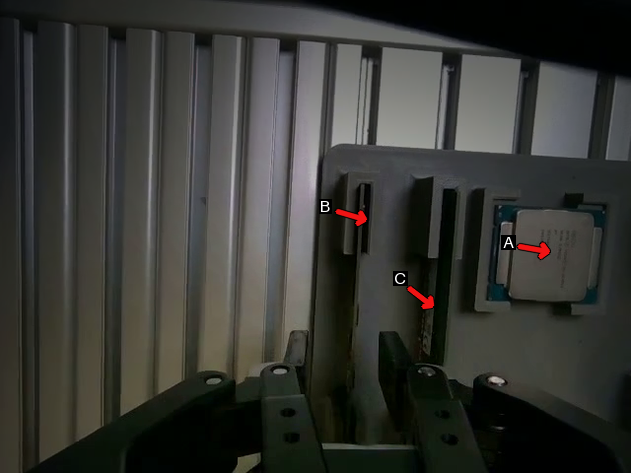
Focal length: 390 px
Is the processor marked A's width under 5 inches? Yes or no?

Yes.

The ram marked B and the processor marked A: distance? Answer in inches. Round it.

3 inches.

